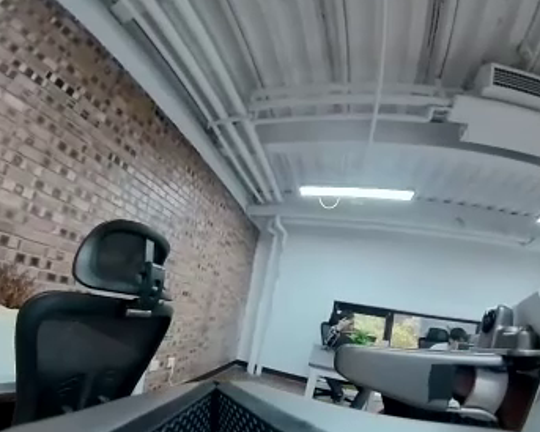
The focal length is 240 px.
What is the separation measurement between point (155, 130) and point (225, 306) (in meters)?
2.247

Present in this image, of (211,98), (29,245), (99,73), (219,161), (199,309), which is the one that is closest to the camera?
(29,245)

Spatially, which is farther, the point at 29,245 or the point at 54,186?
the point at 54,186

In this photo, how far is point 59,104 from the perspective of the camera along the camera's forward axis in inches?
35.09

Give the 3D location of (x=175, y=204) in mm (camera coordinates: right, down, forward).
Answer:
(-771, -117, 1873)

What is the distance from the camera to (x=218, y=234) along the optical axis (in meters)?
2.630

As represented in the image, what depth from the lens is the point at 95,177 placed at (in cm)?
112.7

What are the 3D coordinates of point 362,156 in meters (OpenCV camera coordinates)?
(1.097, -0.710, 2.854)

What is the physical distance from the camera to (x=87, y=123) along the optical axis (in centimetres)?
107.1

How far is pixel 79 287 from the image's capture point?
0.982 meters

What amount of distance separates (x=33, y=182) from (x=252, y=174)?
234.9 cm

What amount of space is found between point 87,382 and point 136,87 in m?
1.740

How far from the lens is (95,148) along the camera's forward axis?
3.695 feet

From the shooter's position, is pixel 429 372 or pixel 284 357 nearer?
pixel 429 372

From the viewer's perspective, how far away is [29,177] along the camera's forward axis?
75.4 cm

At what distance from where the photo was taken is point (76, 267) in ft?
1.237

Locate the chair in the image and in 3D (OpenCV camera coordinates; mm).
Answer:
(84, 342), at (-409, 272, 372)

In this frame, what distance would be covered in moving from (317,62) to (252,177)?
1535 mm
